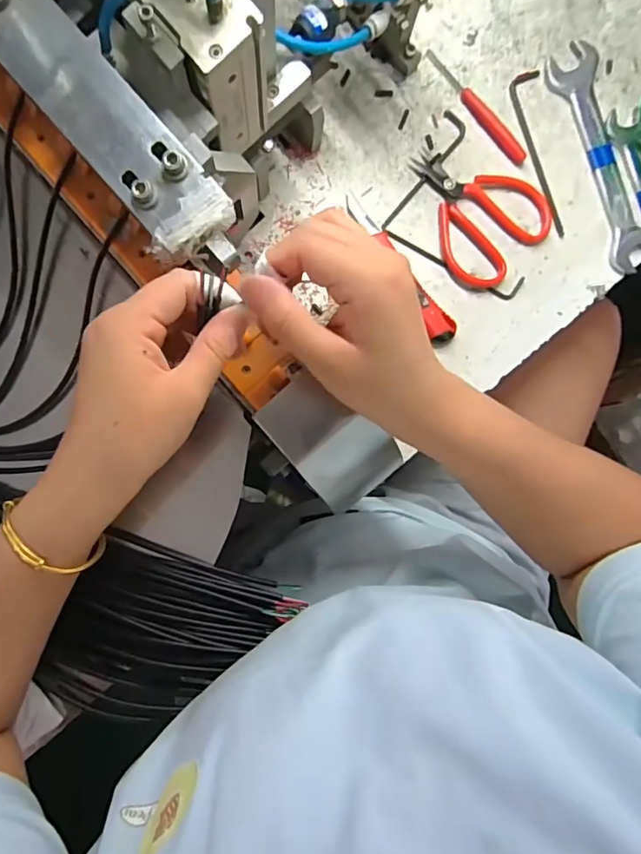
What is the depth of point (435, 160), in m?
0.43
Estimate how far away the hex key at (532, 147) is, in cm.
42.2
